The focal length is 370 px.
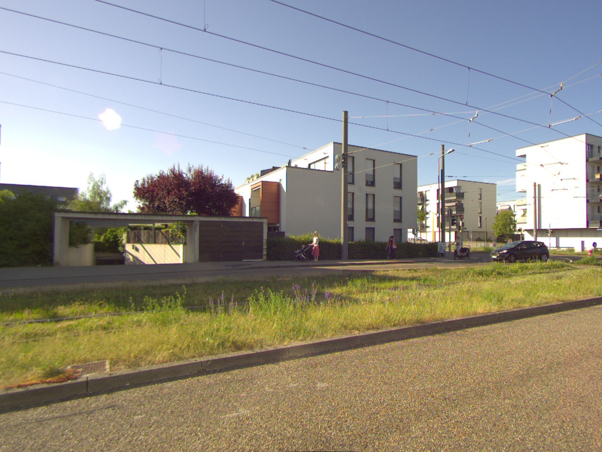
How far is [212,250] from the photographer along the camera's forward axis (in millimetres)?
21981

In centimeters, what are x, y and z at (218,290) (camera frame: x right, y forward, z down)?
(-215, 983, 163)

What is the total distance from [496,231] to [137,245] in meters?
59.7

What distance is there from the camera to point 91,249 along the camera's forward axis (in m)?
37.2

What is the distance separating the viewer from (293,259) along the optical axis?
22.6 metres

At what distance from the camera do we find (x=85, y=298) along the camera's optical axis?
8399 mm

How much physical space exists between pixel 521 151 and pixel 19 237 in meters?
66.6

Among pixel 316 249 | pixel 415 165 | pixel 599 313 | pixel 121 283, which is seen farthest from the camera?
pixel 415 165

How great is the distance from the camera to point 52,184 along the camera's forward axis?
216ft

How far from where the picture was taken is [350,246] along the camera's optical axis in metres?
26.2

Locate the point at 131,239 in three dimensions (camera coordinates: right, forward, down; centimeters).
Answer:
(-1353, 3074, 103)

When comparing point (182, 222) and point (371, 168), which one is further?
point (371, 168)

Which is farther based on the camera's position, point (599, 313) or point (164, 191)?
point (164, 191)

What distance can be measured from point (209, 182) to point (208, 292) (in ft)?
73.7

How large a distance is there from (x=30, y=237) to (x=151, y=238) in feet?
32.8

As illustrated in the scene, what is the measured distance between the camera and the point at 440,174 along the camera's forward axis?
112 feet

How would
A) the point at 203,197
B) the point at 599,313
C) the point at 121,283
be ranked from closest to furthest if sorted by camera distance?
the point at 599,313, the point at 121,283, the point at 203,197

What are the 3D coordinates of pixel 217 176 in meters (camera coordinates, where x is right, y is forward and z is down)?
(-6.67, 30.23, -3.81)

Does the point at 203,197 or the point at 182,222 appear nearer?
the point at 182,222

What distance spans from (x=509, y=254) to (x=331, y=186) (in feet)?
45.6

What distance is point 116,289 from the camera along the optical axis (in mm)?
10119

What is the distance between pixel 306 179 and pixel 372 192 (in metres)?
6.66

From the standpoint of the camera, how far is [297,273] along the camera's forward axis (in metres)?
14.0
